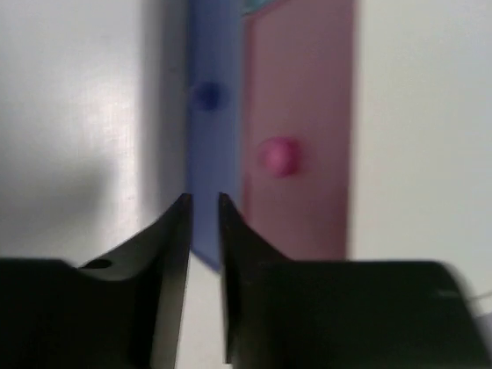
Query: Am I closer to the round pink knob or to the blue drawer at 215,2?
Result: round pink knob
